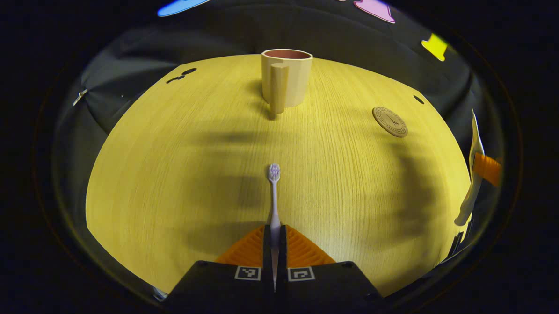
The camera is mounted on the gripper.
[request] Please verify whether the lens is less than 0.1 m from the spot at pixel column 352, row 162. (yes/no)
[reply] no
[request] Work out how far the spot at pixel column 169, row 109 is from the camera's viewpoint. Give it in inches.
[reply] 9.3 in
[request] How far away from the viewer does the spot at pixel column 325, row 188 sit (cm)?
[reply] 16.2 cm
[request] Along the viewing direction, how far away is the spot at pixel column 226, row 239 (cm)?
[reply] 12.5 cm
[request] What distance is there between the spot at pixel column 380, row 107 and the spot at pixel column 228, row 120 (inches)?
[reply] 12.3 in
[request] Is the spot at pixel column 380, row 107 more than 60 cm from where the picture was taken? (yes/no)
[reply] no
